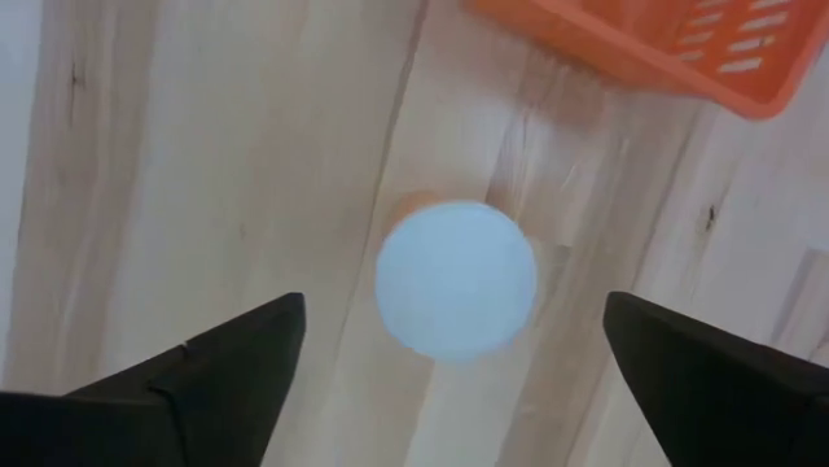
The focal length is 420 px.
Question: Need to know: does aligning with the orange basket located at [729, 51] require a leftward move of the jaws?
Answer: no

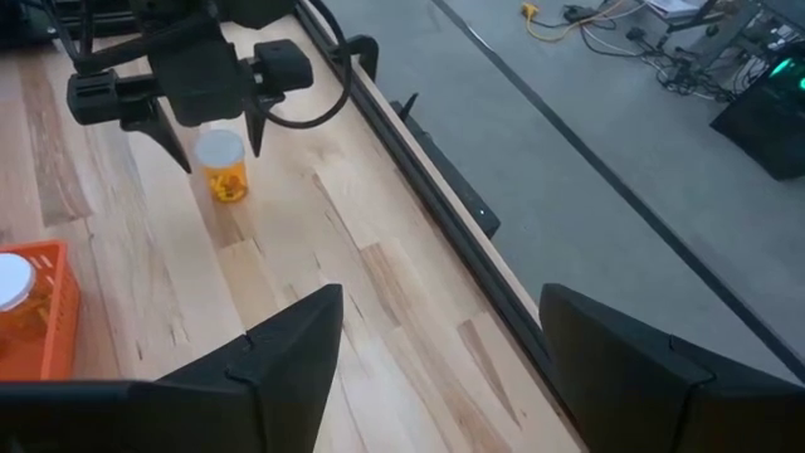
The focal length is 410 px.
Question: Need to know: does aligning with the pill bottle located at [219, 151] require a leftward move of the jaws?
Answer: yes

